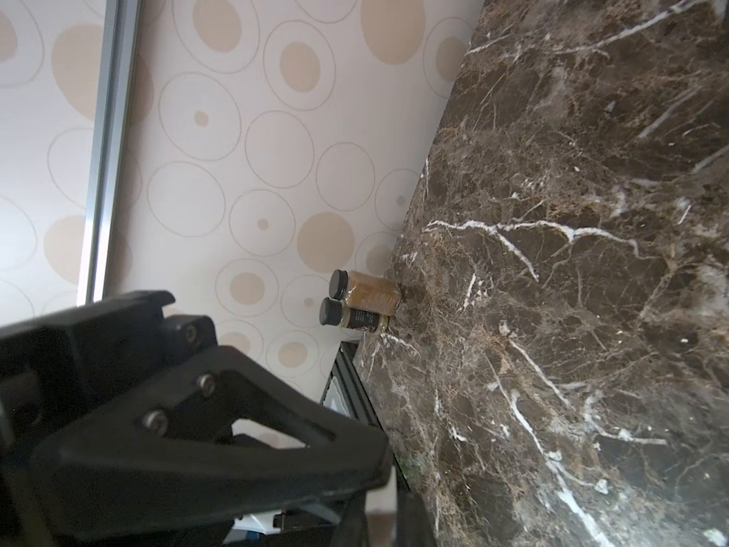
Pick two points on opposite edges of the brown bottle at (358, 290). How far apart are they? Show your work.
Real span ≈ 11.1 cm
Opposite edges: (329, 283), (399, 301)
Span in the image = √((399 - 329)² + (301 - 283)²) = 72 px
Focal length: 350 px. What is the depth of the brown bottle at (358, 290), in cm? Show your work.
Depth = focal length × real span / span in the image = 350 × 11.1 / 72 = 54.0 cm
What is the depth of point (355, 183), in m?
0.612
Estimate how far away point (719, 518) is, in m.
0.198
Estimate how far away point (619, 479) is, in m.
0.245
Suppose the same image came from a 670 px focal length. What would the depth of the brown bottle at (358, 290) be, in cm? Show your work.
Depth = focal length × real span / span in the image = 670 × 11.1 / 72 = 103.3 cm
